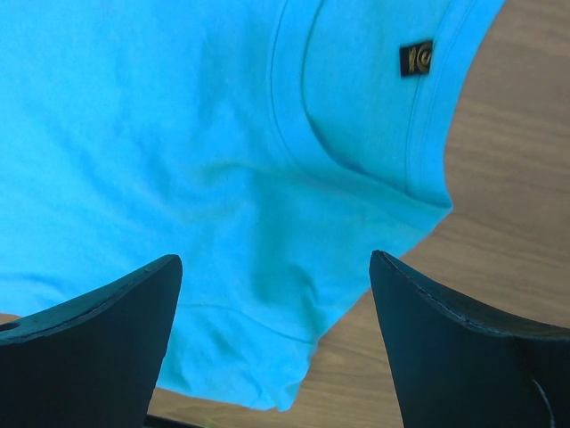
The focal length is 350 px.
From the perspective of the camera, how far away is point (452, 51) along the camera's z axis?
0.587ft

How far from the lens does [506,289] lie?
23.5 centimetres

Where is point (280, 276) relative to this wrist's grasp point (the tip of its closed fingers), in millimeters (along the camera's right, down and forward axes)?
(1, 22, 93)

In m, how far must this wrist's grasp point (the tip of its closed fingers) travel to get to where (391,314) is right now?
0.052

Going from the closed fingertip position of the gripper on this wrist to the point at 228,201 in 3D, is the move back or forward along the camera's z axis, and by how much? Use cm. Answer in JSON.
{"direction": "forward", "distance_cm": 7.4}

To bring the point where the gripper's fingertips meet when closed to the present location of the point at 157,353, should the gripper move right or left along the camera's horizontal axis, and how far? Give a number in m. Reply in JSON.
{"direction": "left", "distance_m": 0.040}

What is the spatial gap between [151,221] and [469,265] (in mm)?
212

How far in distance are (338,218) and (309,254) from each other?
0.032m

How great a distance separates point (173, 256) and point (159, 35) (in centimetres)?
12.2

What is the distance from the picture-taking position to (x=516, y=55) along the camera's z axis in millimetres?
179

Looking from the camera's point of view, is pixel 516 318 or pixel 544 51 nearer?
pixel 516 318

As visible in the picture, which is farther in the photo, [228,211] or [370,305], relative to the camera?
[370,305]

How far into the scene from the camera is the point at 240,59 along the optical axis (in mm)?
187

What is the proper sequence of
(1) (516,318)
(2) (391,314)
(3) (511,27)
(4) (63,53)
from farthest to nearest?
(4) (63,53) > (3) (511,27) > (2) (391,314) > (1) (516,318)

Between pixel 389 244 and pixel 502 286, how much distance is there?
8.4cm

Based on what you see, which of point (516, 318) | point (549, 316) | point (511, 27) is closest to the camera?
point (516, 318)

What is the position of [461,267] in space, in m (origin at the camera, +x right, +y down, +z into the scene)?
(0.115, 0.034, 0.231)

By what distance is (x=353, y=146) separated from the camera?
203mm

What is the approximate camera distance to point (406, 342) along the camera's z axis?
106 mm

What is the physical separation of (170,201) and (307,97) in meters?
0.109

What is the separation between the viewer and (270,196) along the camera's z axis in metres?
0.218

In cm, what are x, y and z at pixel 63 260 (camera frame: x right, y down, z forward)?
(-16.3, 3.2, 25.5)

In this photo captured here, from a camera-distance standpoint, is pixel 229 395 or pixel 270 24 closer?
pixel 270 24

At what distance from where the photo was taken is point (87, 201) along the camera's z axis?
0.765 ft

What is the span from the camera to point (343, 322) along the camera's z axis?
257 millimetres

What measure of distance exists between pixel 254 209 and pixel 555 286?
0.674 ft

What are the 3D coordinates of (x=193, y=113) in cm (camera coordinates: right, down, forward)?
(-5.3, -5.9, 20.1)
